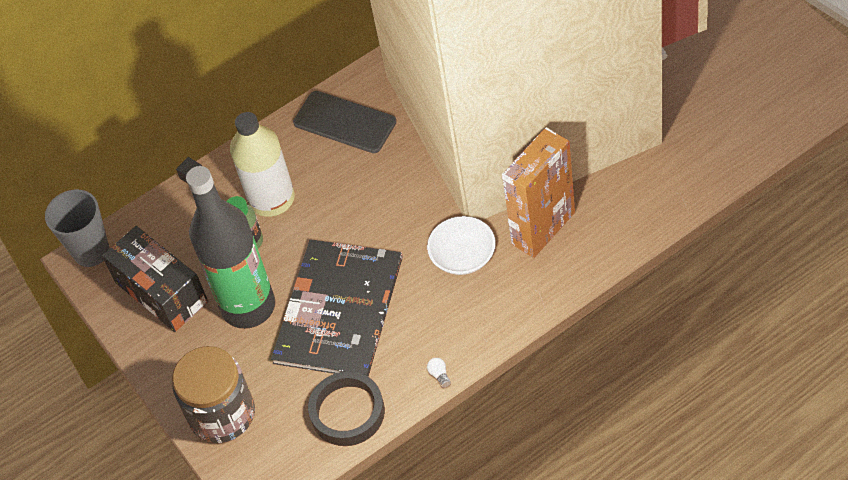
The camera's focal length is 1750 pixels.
Question: Judging by depth only, is the surface at [528, 46] nearer to the viewer than the phone @ [345, 121]? Reply YES or NO.
Answer: YES.

Question: How far is the phone @ [345, 121] from the bottle @ [261, 167]? Use metres. Digits only.
Answer: 0.21

Question: Can you tell if the box @ [155, 278] is more than 3.9 m away from the camera? Reply YES or NO.
Answer: NO.

Question: From this vantage point, how far off is the bottle @ [261, 167]? Use metres. Digits only.
Answer: 2.35

Question: What is the distance between the camera and the bowl @ [461, 245]? Use metres. Digits only.
Answer: 2.37

Question: Tell me the distance from the viewpoint to the surface at [533, 108]. Use metres. Digits only.
Answer: 2.25

Question: Give the 3D distance separating the bowl @ [461, 245] and the surface at [299, 90]. Use metres. Digits only.
Answer: 0.77

